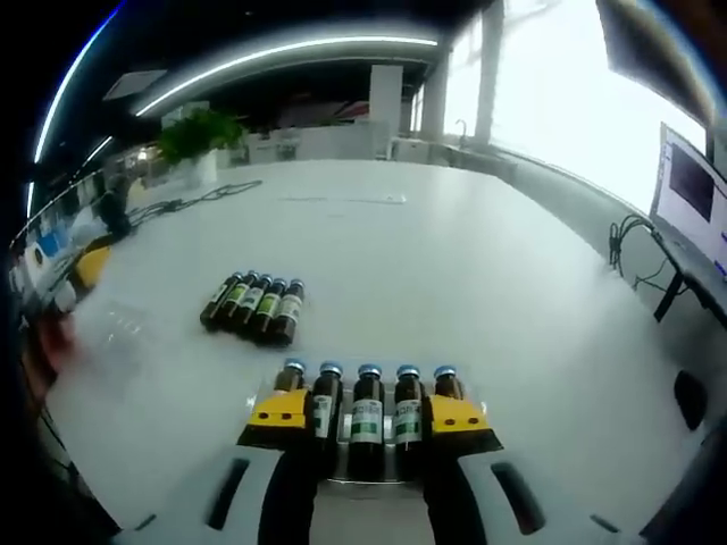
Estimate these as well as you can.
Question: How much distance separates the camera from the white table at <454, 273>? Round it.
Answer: About 10in.

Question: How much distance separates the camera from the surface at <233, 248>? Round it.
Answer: About 12in.

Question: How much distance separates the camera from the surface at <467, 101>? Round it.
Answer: About 91in.

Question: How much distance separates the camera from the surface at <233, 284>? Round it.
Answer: About 8in.

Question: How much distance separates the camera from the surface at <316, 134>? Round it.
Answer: About 45in.

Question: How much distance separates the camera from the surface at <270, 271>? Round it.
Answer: About 10in.

